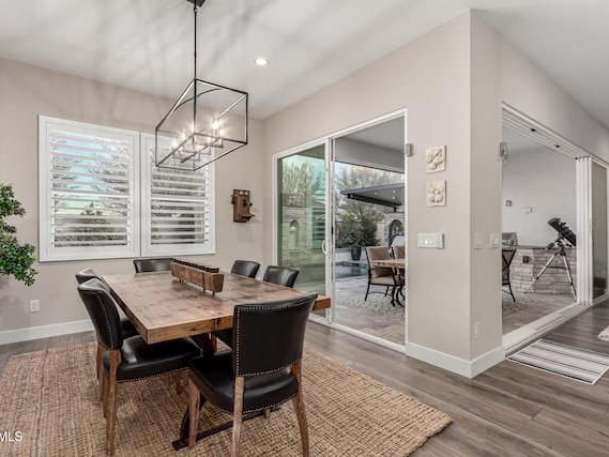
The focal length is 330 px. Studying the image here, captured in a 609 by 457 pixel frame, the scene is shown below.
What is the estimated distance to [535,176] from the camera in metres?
7.29

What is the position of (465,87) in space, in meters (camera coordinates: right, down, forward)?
(1.29, -1.14, 2.70)

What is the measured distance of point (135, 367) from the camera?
5.63 ft

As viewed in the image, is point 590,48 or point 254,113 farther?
point 254,113

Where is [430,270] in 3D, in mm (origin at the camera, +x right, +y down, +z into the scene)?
(1119, 373, 2957)

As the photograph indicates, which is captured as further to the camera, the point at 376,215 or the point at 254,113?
the point at 376,215

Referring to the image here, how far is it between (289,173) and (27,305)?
11.6 ft

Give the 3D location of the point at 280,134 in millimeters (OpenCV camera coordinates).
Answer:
(-361, -1416, 4883)

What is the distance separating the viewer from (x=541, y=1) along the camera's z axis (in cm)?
264

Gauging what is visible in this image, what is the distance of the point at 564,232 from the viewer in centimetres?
624

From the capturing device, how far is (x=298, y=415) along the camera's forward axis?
1.65 meters

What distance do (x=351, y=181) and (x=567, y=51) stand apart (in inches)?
231

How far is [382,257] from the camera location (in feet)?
18.1

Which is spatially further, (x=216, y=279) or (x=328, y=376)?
(x=328, y=376)

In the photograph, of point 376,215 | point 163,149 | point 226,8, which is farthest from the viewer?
point 376,215

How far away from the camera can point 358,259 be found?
30.7ft

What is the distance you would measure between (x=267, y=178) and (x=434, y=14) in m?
3.09

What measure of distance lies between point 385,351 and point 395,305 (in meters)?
2.02

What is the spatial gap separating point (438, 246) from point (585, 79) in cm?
314

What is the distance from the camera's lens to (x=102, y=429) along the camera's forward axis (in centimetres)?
186

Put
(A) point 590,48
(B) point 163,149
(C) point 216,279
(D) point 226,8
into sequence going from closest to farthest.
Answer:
1. (C) point 216,279
2. (D) point 226,8
3. (A) point 590,48
4. (B) point 163,149

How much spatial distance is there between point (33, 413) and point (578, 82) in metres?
6.23

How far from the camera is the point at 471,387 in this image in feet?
8.24
